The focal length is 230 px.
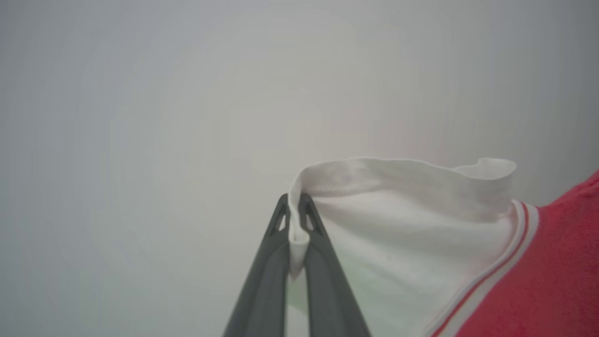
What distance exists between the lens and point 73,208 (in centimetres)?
28.9

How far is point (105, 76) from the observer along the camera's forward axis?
25.2 cm

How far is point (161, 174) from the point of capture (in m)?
0.299
